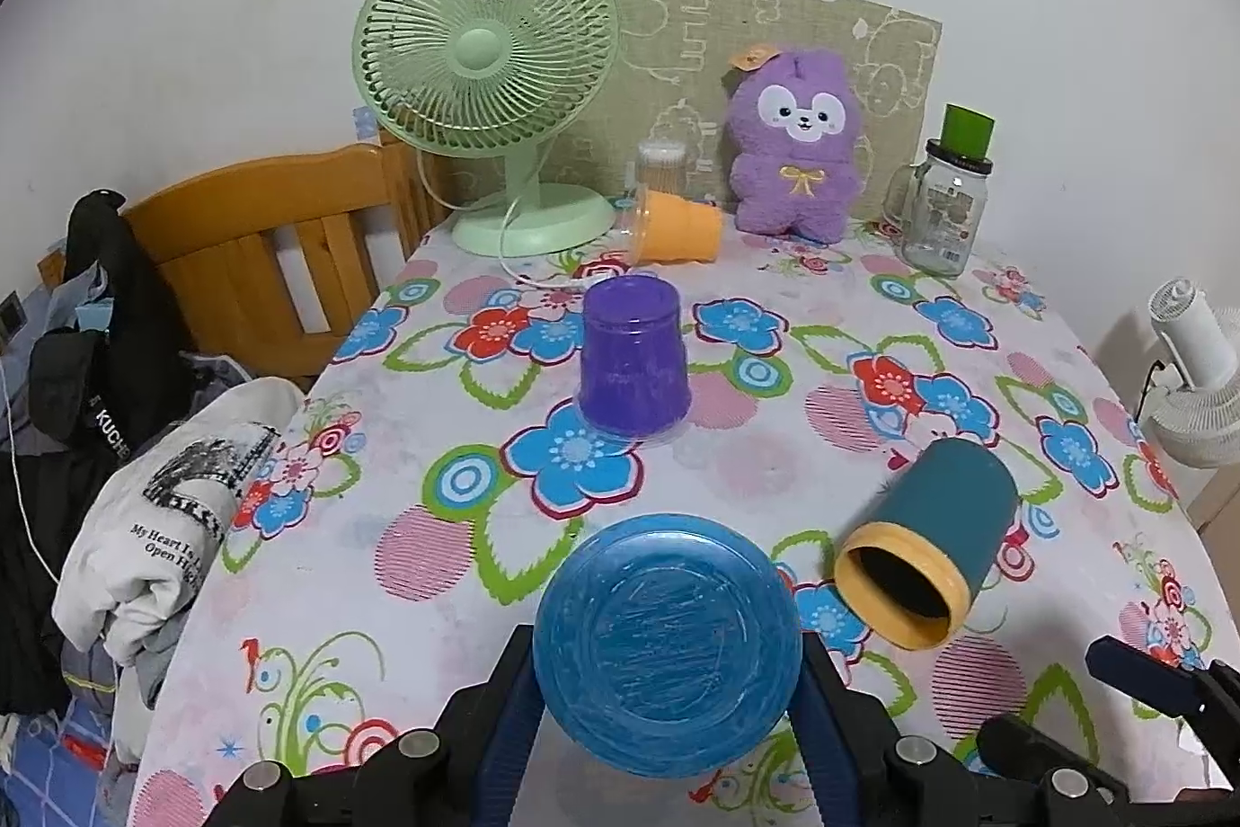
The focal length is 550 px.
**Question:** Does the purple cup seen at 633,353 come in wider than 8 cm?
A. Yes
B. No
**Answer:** B. No

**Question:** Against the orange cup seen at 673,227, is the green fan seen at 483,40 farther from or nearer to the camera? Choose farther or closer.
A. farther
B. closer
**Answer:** B. closer

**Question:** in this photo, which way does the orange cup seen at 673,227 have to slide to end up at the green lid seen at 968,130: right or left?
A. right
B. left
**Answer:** A. right

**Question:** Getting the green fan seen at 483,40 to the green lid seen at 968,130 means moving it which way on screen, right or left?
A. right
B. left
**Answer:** A. right

